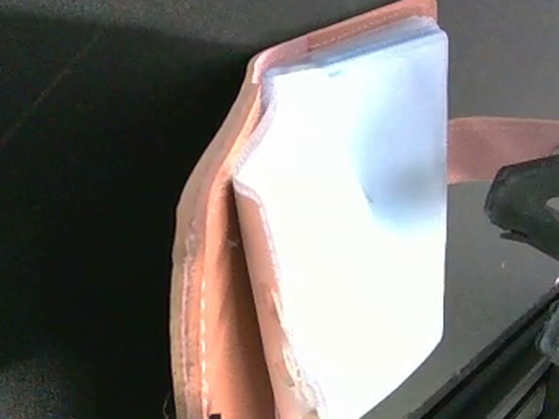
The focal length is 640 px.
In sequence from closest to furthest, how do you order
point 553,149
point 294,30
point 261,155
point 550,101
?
point 261,155
point 294,30
point 553,149
point 550,101

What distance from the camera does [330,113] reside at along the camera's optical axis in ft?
0.479

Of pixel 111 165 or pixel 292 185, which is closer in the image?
pixel 111 165

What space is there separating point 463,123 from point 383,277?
0.069 m

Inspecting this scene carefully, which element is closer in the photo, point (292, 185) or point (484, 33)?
point (292, 185)

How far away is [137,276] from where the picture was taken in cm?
12.5

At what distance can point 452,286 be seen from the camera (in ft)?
0.827

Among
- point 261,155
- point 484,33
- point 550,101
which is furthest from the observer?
point 550,101

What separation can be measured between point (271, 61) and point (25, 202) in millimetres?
64

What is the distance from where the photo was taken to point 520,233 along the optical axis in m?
0.188

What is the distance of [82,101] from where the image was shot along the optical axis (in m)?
0.107

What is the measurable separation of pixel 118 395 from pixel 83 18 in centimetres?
7.3

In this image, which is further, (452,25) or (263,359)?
(452,25)

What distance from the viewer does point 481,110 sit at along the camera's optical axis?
24.1cm

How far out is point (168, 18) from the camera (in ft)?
0.392

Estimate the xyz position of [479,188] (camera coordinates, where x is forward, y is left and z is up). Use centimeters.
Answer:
(25.4, -7.5, 0.8)

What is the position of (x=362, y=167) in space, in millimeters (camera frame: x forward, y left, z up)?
(159, -19, 10)

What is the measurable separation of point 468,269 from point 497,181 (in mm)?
87

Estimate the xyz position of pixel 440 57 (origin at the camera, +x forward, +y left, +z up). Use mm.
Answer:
(181, -43, 41)

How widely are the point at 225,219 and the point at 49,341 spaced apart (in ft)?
0.127

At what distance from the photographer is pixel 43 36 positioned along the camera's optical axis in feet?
0.326

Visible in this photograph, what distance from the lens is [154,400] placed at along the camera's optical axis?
0.441 feet

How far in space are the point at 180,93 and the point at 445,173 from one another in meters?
0.097
